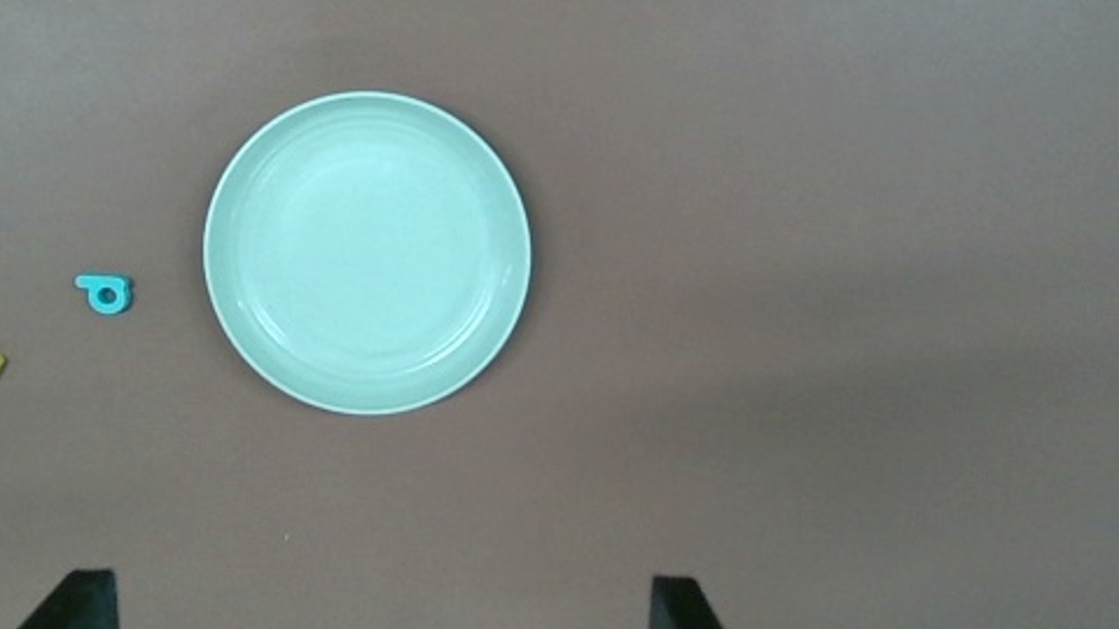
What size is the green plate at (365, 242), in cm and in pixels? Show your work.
Real size ~ 19.9 cm
Edges: (204, 252), (529, 252)
Apparent size = 529 - 204 = 325 px
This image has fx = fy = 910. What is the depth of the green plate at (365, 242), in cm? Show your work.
Depth = focal length * real size / apparent size = 910 * 19.9 / 325 = 55.7 cm
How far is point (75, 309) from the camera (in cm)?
58.2
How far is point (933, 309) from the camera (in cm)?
58.8
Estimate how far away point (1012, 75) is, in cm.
56.4
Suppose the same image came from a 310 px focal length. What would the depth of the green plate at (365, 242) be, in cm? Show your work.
Depth = focal length * real size / apparent size = 310 * 19.9 / 325 = 19.0 cm
